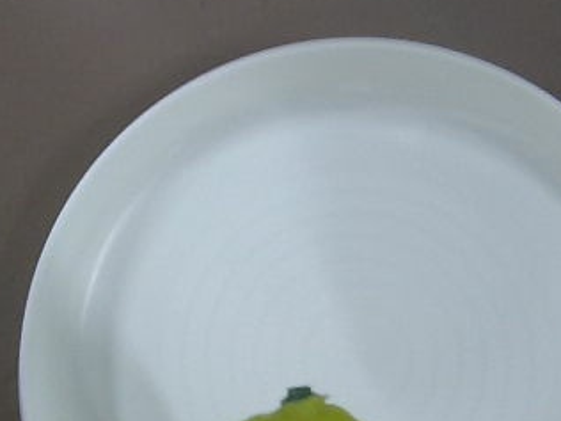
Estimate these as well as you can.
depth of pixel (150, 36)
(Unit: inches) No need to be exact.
10 in

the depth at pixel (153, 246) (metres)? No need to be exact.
0.23 m

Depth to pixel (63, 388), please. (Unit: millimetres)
223 mm

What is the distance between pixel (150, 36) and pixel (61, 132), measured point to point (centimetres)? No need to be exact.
4 cm

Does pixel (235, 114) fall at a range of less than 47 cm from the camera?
yes

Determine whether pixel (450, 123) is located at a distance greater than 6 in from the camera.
yes

